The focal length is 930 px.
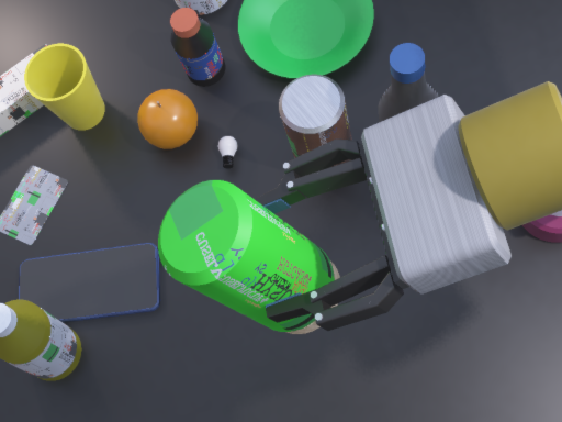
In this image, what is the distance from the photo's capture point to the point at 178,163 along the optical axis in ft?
3.459

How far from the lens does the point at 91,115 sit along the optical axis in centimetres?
106.5

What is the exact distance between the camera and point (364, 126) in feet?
3.395

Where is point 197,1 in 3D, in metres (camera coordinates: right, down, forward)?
(-0.099, -0.246, 1.091)

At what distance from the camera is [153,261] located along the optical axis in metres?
1.007

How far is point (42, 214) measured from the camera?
41.59 inches

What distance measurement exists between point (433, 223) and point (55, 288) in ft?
1.883

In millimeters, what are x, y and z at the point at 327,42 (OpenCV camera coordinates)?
(54, -195, 1077)

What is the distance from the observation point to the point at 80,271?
1.015m

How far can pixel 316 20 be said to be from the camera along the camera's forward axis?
1.090 metres

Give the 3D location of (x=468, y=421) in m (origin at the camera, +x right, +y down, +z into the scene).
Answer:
(0.181, 0.204, 0.904)

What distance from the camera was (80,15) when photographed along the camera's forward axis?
45.25 inches

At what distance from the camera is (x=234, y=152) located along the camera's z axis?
1.035 meters
